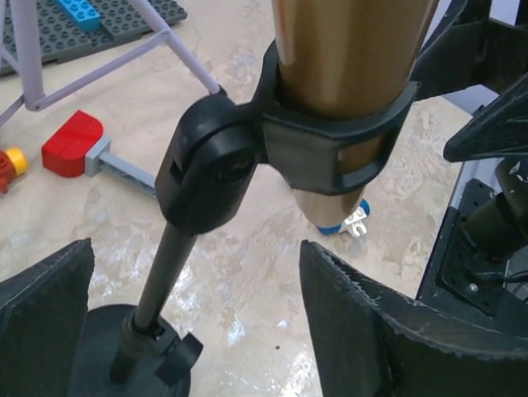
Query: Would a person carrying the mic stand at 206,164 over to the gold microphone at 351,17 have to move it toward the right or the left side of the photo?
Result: right
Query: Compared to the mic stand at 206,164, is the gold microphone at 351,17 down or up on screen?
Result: up
